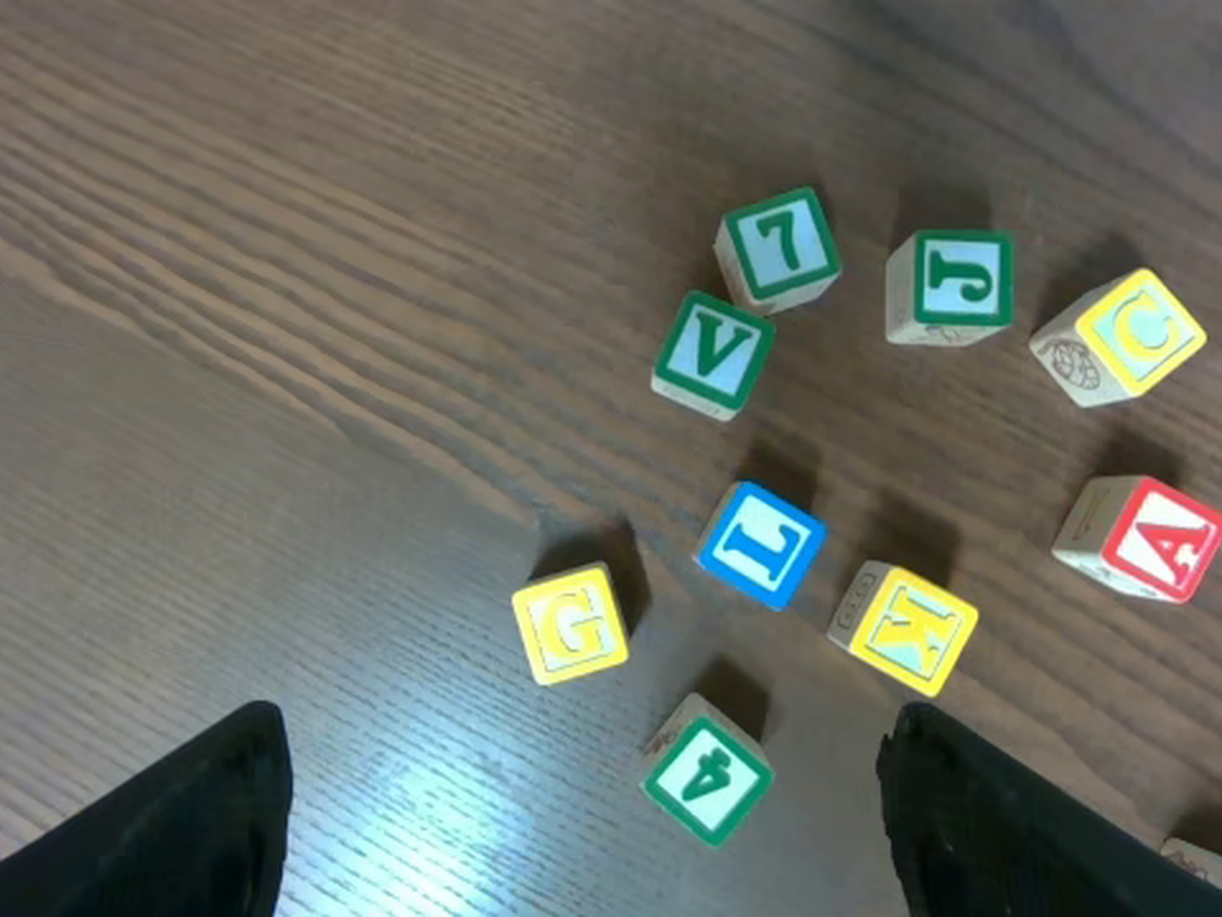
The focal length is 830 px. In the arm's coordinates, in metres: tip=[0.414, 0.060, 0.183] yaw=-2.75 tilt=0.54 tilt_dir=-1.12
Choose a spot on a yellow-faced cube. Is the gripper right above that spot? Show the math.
Yellow-faced cube: at (568, 620)
Where the gripper would land: (593, 614)
Error right in the picture ~ -0.007 m
Error up in the picture ~ -0.002 m
Picture right, in the arm's axes = (cos(yaw), sin(yaw)) = (cos(-2.75), sin(-2.75)) = (-0.924, -0.382)
Picture up, in the arm's axes = (-sin(yaw), cos(yaw)) = (0.382, -0.924)
Move = error right * picture right + error up * picture up = -0.007 * (-0.924, -0.382) + (-0.002) * (0.382, -0.924) = (0.006, 0.005) m
New position = tip + move = (0.414, 0.060) + (0.006, 0.005) = (0.420, 0.065) m
Length of the move = sqrt(0.006**2 + 0.005**2) = 0.008 m
Lined up (within 0.02 m)? 0.008 < 0.02, so yes
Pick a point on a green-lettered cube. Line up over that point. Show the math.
Green-lettered cube: at (711, 357)
Where the gripper would land: (593, 614)
Error right in the picture ~ 0.037 m
Error up in the picture ~ 0.079 m
Picture right, in the arm's axes = (cos(yaw), sin(yaw)) = (cos(-2.75), sin(-2.75)) = (-0.924, -0.382)
Picture up, in the arm's axes = (-sin(yaw), cos(yaw)) = (0.382, -0.924)
Move = error right * picture right + error up * picture up = 0.037 * (-0.924, -0.382) + 0.079 * (0.382, -0.924) = (-0.004, -0.087) m
New position = tip + move = (0.414, 0.060) + (-0.004, -0.087) = (0.410, -0.027) m
Length of the move = sqrt((-0.004)**2 + (-0.087)**2) = 0.087 m
Lined up to begin with (within 0.02 m)? 0.087 >= 0.02, so no
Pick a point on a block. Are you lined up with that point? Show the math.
Block: at (1123, 334)
Where the gripper would land: (593, 614)
Error right in the picture ~ 0.161 m
Error up in the picture ~ 0.086 m
Picture right, in the arm's axes = (cos(yaw), sin(yaw)) = (cos(-2.75), sin(-2.75)) = (-0.924, -0.382)
Picture up, in the arm's axes = (-sin(yaw), cos(yaw)) = (0.382, -0.924)
Move = error right * picture right + error up * picture up = 0.161 * (-0.924, -0.382) + 0.086 * (0.382, -0.924) = (-0.116, -0.141) m
New position = tip + move = (0.414, 0.060) + (-0.116, -0.141) = (0.298, -0.081) m
Length of the move = sqrt((-0.116)**2 + (-0.141)**2) = 0.183 m
Lined up (within 0.02 m)? 0.183 >= 0.02, so no
